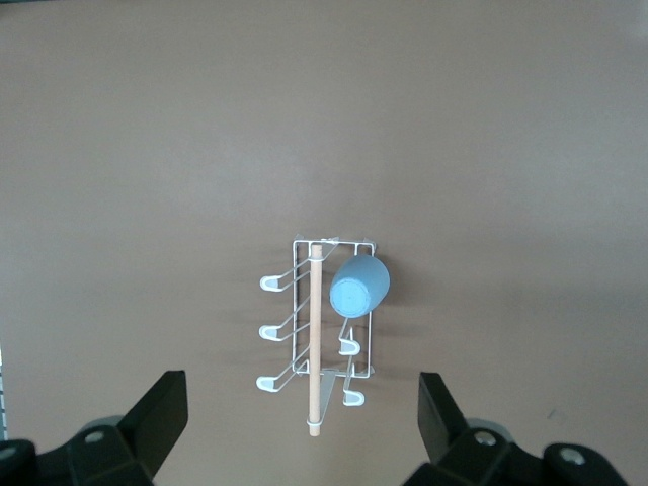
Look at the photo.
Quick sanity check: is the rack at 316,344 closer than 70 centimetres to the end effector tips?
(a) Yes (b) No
(a) Yes
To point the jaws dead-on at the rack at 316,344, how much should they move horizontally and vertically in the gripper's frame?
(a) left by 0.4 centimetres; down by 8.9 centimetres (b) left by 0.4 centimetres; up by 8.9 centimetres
(a) left by 0.4 centimetres; down by 8.9 centimetres
